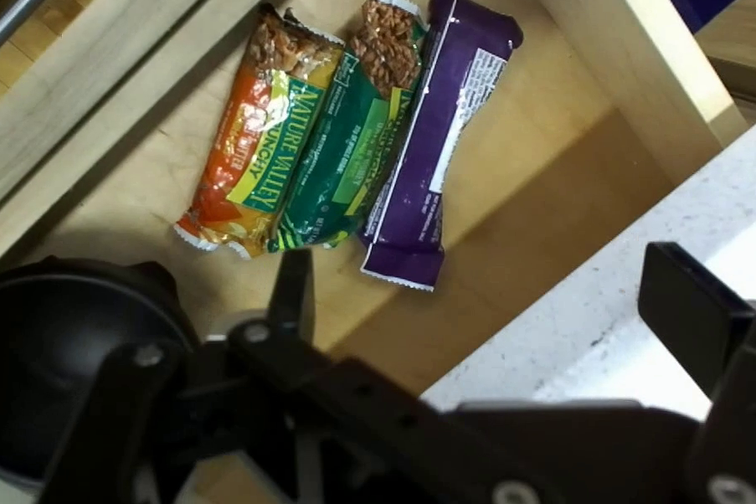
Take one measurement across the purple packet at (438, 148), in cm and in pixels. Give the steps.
True size ≈ 14.3 cm
Endpoints: (400, 283), (480, 5)
Apparent size = √((480 - 400)² + (283 - 5)²) = 289 px
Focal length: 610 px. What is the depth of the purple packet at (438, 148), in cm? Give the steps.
Distance from the camera = focal length · true size / apparent size = 610 · 14.3 / 289 = 30.2 cm
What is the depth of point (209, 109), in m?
0.301
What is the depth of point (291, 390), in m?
0.095
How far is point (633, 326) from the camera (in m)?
0.190
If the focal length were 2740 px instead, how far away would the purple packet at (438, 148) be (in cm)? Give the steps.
Distance from the camera = focal length · true size / apparent size = 2740 · 14.3 / 289 = 135.6 cm
